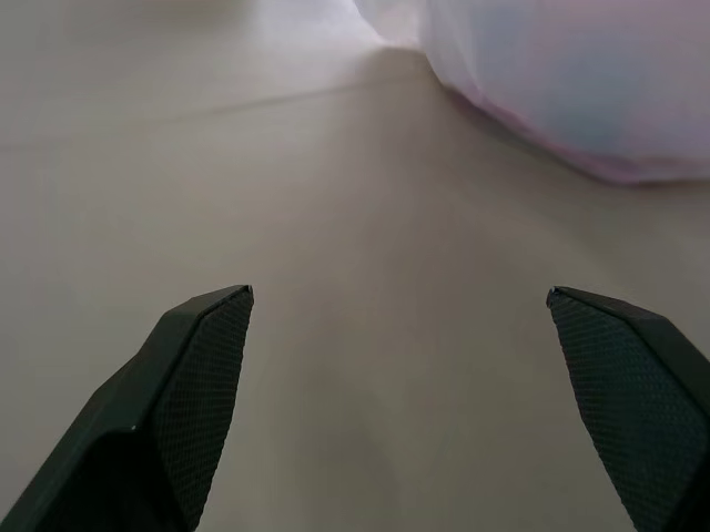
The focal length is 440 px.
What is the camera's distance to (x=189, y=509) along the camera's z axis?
0.07 metres

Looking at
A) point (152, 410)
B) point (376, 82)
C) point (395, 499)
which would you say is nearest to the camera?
point (152, 410)

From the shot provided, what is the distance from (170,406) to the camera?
0.202ft

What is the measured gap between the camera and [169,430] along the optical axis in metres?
0.06

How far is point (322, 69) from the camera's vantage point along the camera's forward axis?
0.943 ft

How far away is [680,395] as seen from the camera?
61 mm

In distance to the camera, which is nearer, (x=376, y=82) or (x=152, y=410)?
(x=152, y=410)

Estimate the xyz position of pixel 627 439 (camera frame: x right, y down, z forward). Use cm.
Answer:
(4.4, 2.8, 7.2)

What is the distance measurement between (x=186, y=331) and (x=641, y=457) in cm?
7.3

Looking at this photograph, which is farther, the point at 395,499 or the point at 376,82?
the point at 376,82

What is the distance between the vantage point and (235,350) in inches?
3.57

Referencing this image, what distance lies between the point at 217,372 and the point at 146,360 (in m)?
0.02

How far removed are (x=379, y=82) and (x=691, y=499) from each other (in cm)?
26.8

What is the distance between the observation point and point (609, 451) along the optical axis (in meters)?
0.08

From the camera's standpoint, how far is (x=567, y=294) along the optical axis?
3.77 inches

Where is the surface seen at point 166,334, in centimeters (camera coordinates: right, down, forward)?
(-3.0, 1.1, 7.0)
